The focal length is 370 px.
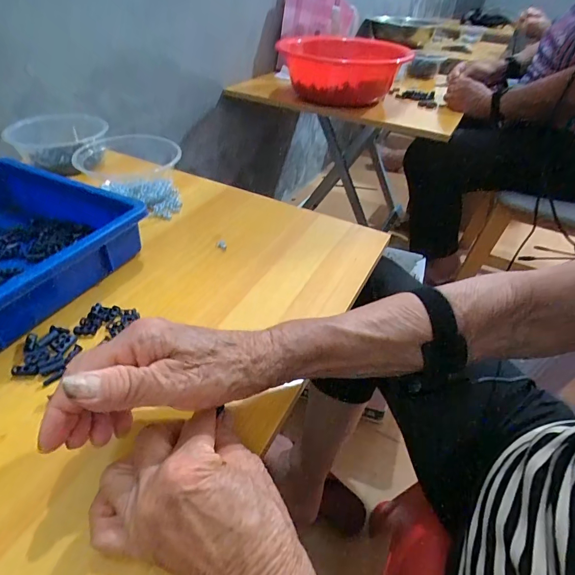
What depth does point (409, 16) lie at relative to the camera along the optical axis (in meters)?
1.821

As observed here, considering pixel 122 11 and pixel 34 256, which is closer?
pixel 34 256

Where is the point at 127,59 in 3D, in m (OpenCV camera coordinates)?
(-0.407, -0.579, 0.943)

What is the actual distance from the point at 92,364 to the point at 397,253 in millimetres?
723

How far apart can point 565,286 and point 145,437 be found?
30.9 cm

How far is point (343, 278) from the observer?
1.408 ft

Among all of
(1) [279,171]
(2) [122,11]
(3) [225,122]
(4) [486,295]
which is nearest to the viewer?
(4) [486,295]

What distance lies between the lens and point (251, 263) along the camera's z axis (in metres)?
0.439

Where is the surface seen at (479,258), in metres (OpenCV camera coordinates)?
(0.534, -0.081, 1.028)

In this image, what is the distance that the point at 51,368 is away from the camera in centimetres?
30.4

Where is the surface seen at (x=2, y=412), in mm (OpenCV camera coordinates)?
(-216, 94, 280)

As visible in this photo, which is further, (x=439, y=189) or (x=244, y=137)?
(x=244, y=137)

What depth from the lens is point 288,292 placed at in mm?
411

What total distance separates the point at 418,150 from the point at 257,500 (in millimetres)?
853

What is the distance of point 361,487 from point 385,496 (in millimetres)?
46

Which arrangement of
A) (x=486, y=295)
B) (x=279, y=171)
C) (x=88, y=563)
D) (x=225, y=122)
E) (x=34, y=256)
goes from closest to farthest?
(x=88, y=563) < (x=486, y=295) < (x=34, y=256) < (x=225, y=122) < (x=279, y=171)

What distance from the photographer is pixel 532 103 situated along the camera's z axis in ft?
2.531

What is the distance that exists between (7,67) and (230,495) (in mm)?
660

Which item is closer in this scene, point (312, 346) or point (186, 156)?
point (312, 346)

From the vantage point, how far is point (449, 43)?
1673mm

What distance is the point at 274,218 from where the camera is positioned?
49.8 centimetres

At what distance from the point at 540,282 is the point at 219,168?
1.267 metres

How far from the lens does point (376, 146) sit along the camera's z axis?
1763 millimetres
